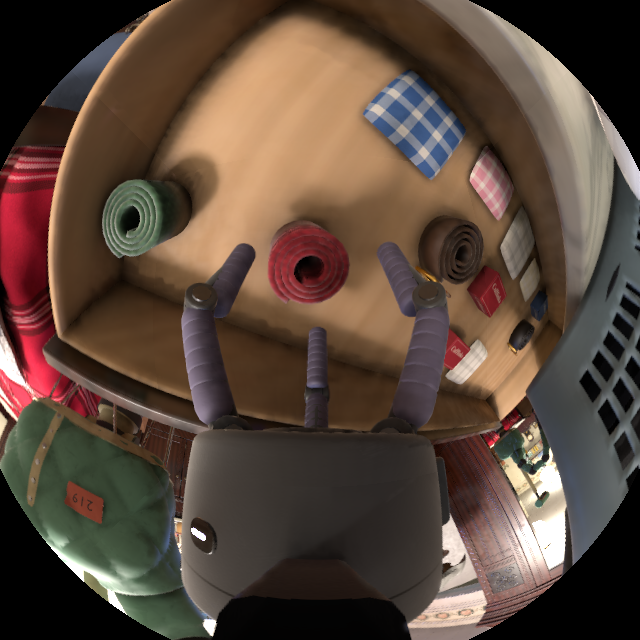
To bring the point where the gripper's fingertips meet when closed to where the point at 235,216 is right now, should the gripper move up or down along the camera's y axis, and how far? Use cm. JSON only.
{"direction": "up", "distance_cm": 7.1}

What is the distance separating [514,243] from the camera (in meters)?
0.22

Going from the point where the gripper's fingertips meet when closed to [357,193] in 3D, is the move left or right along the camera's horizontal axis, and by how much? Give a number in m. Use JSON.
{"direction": "right", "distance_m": 0.036}

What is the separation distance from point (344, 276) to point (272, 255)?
0.171 feet

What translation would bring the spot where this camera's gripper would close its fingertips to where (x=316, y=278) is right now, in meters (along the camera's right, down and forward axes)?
(0.000, -0.010, 0.019)

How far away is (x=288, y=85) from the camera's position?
100 millimetres

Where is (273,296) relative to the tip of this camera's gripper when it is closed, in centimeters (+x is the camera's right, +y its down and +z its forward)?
(-4.5, -0.4, 8.1)

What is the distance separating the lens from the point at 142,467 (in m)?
0.19

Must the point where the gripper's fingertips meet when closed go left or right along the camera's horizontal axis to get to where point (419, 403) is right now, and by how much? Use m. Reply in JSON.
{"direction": "right", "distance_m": 0.031}

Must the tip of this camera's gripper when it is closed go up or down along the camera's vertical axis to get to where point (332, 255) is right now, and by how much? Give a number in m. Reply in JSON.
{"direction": "up", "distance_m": 0.024}

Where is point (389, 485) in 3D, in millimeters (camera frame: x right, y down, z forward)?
(13, 31, 30)

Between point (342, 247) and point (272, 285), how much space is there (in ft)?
0.18

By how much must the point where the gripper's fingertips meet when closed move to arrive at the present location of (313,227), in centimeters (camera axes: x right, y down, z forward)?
(-0.2, -4.3, 0.5)

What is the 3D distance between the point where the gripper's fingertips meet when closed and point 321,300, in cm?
2.6

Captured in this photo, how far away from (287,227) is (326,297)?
0.06 m

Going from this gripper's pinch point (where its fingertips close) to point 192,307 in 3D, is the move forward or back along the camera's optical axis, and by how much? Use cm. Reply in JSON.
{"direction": "back", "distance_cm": 5.9}

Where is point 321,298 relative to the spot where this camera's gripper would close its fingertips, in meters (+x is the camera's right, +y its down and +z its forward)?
(0.003, 0.004, 0.025)

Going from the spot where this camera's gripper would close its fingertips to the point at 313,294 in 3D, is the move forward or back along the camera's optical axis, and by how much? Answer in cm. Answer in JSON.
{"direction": "forward", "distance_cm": 2.2}

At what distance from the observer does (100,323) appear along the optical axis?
107 millimetres

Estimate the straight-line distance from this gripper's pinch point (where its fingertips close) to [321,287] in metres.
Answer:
0.02
